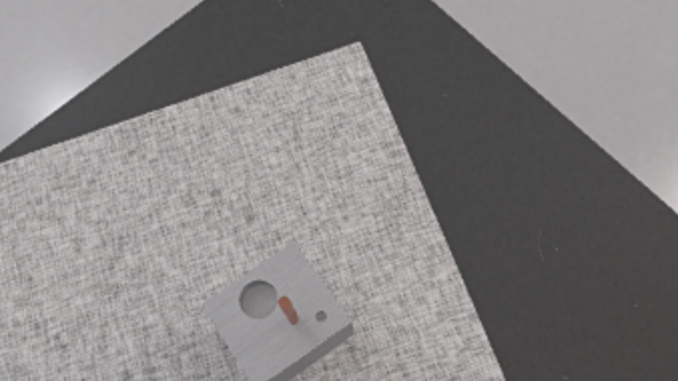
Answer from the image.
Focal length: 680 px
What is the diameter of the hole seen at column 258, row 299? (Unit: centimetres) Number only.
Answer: 2.5
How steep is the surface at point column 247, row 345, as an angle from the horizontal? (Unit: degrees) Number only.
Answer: 0
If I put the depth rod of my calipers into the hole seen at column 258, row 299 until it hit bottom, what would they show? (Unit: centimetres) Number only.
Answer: 1.3
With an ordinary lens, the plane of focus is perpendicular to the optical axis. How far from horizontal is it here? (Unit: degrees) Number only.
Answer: 21
